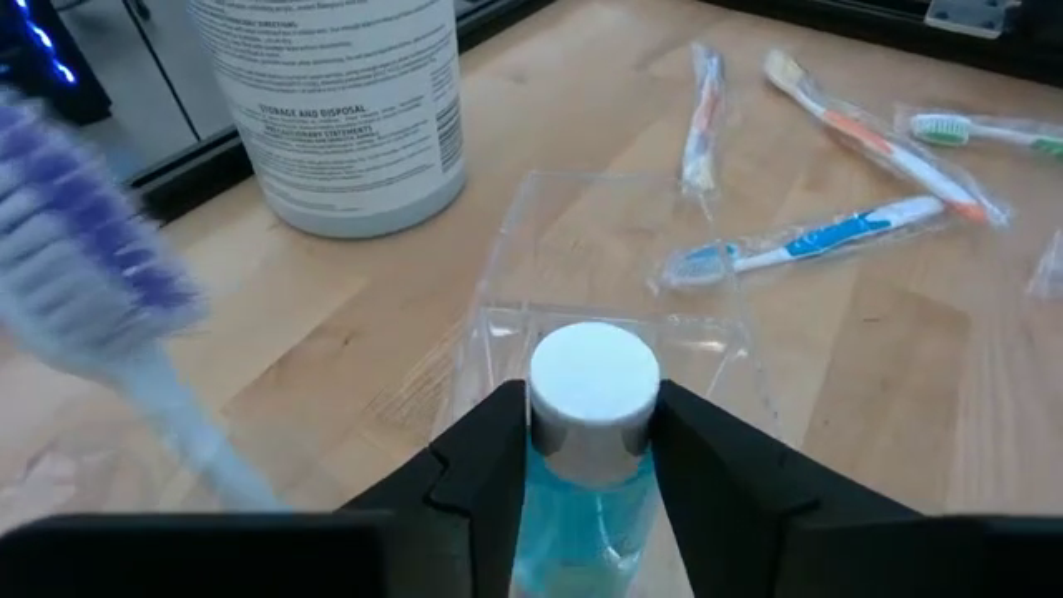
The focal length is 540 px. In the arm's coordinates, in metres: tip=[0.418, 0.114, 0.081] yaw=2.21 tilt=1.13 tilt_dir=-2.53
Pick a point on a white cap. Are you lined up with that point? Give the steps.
White cap: at (595, 371)
Going straight down, the gripper lands at: (585, 398)
Error right in the picture ≈ -0.001 m
Error up in the picture ≈ -0.004 m
Picture right, in the arm's axes = (cos(yaw), sin(yaw)) = (cos(2.21), sin(2.21)) = (-0.597, 0.803)
Picture up, in the arm's axes = (-sin(yaw), cos(yaw)) = (-0.803, -0.597)
Move = error right · picture right + error up · picture up = -0.001 · (-0.597, 0.803) + (-0.004) · (-0.803, -0.597) = (0.004, 0.002) m
Goal = tip + move = (0.418, 0.114) + (0.004, 0.002) = (0.422, 0.116) m
Length of the move = √(0.004² + 0.002²) = 0.004 m
Lined up (within 0.02 m)? 0.004 < 0.02, so yes
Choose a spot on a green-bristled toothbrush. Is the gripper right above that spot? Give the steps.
Green-bristled toothbrush: at (942, 130)
Going straight down, the gripper lands at: (585, 398)
Error right in the picture ≈ 0.244 m
Error up in the picture ≈ 0.244 m
Picture right, in the arm's axes = (cos(yaw), sin(yaw)) = (cos(2.21), sin(2.21)) = (-0.597, 0.803)
Picture up, in the arm's axes = (-sin(yaw), cos(yaw)) = (-0.803, -0.597)
Move = error right · picture right + error up · picture up = 0.244 · (-0.597, 0.803) + 0.244 · (-0.803, -0.597) = (-0.342, 0.050) m
Goal = tip + move = (0.418, 0.114) + (-0.342, 0.050) = (0.076, 0.164) m
Length of the move = √((-0.342)² + 0.050²) = 0.346 m
Lined up (within 0.02 m)? 0.346 ≥ 0.02, so no
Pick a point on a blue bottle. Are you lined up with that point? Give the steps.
Blue bottle: at (592, 500)
Going straight down, the gripper lands at: (585, 398)
Error right in the picture ≈ 0.000 m
Error up in the picture ≈ -0.018 m
Picture right, in the arm's axes = (cos(yaw), sin(yaw)) = (cos(2.21), sin(2.21)) = (-0.597, 0.803)
Picture up, in the arm's axes = (-sin(yaw), cos(yaw)) = (-0.803, -0.597)
Move = error right · picture right + error up · picture up = 0.000 · (-0.597, 0.803) + (-0.018) · (-0.803, -0.597) = (0.014, 0.011) m
Goal = tip + move = (0.418, 0.114) + (0.014, 0.011) = (0.432, 0.125) m
Length of the move = √(0.014² + 0.011²) = 0.018 m
Lined up (within 0.02 m)? 0.018 < 0.02, so yes
